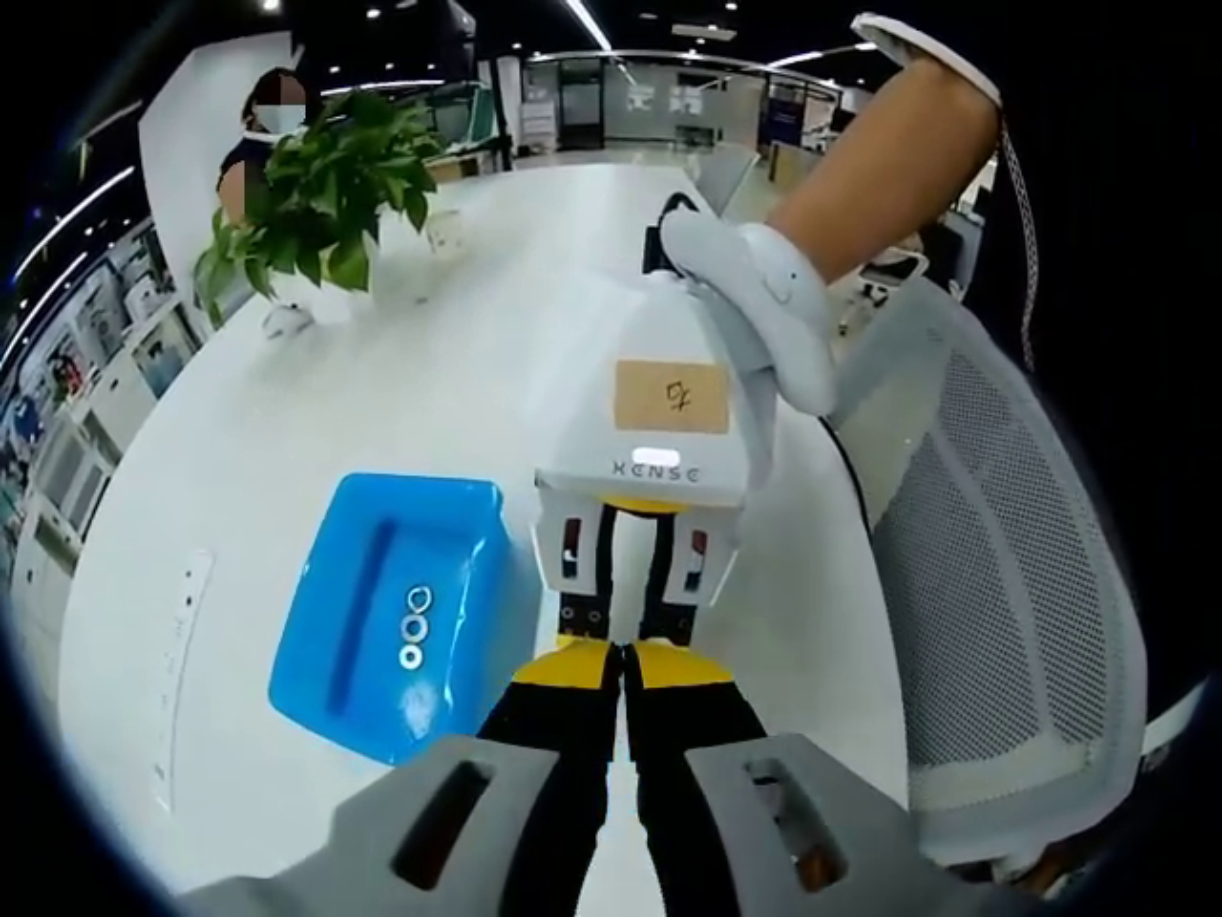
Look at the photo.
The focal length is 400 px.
1. The tan sticker: how long? (in millimeters)
25
2. What's the actual width across the tan sticker? (in millimeters)
15
3. The tan sticker at pixel (x=659, y=396) and the blue container at pixel (x=379, y=673): distance? (in millimeters)
239
